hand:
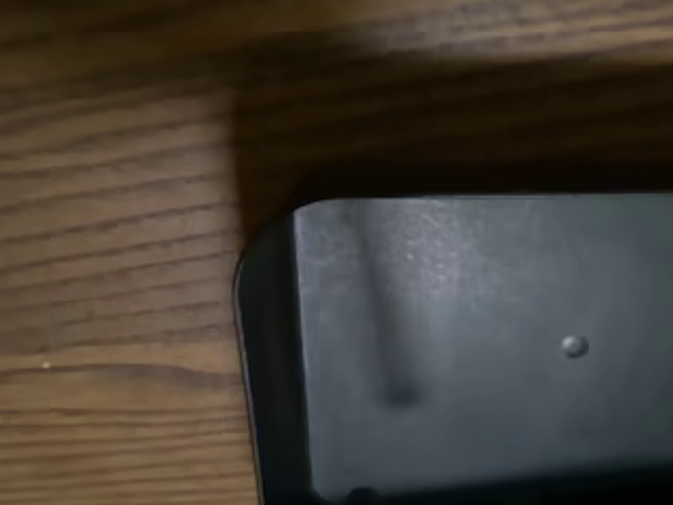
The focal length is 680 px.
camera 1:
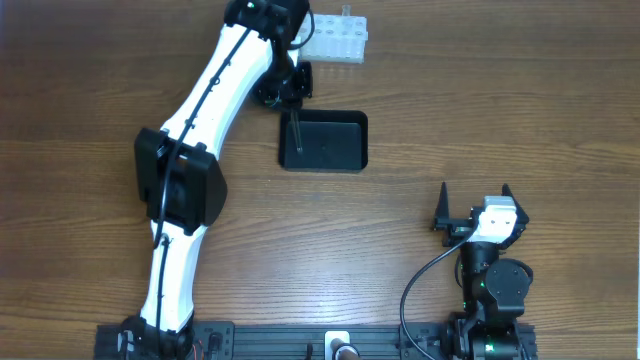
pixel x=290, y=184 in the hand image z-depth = 0.176 metres
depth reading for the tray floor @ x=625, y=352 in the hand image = 0.199 metres
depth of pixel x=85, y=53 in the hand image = 0.163 metres
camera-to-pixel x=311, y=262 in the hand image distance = 0.183 metres
